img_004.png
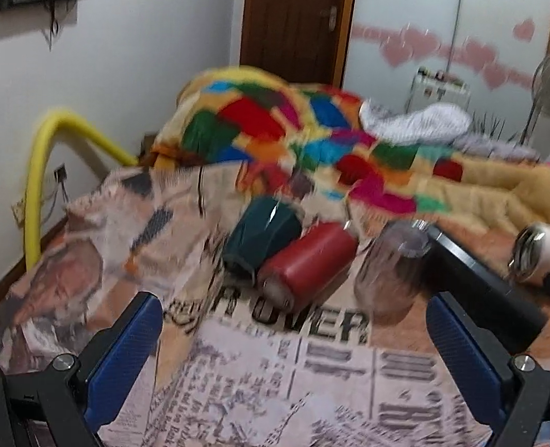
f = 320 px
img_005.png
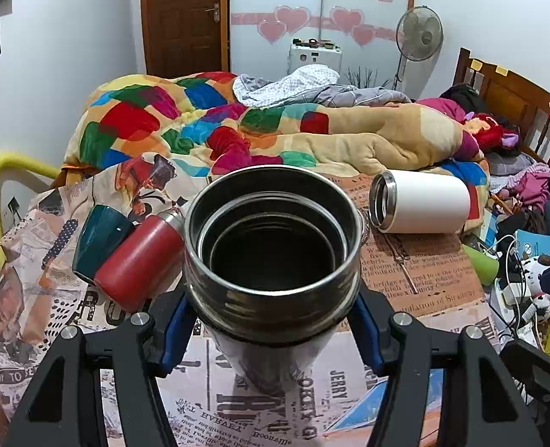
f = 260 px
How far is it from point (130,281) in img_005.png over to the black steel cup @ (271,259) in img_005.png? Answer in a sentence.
The distance of point (130,281) in img_005.png from the black steel cup @ (271,259) in img_005.png is about 18.2 cm.
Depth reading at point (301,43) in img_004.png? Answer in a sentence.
Along the camera's viewing axis, point (301,43) in img_004.png is 242.1 cm out.
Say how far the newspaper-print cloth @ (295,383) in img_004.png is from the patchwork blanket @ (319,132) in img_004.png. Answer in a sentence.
The vector from the newspaper-print cloth @ (295,383) in img_004.png to the patchwork blanket @ (319,132) in img_004.png has a length of 79.4 cm.
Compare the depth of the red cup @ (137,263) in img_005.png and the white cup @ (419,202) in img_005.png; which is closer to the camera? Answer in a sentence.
Between the red cup @ (137,263) in img_005.png and the white cup @ (419,202) in img_005.png, the one that comes first in depth is the red cup.
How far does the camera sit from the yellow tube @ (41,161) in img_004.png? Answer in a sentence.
The distance from the camera to the yellow tube @ (41,161) in img_004.png comes out to 90.4 cm.
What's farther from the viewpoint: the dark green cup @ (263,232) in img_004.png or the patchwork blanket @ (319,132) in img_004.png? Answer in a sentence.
Of the two, the dark green cup @ (263,232) in img_004.png and the patchwork blanket @ (319,132) in img_004.png, the farther is the patchwork blanket.
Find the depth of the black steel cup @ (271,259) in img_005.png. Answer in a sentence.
The distance from the camera to the black steel cup @ (271,259) in img_005.png comes out to 12.9 cm.
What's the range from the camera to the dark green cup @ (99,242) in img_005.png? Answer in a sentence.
The estimated depth of the dark green cup @ (99,242) in img_005.png from the camera is 24.5 cm.
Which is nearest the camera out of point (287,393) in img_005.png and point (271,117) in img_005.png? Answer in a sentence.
Depth-wise, of point (287,393) in img_005.png and point (271,117) in img_005.png, the nearer is point (287,393) in img_005.png.
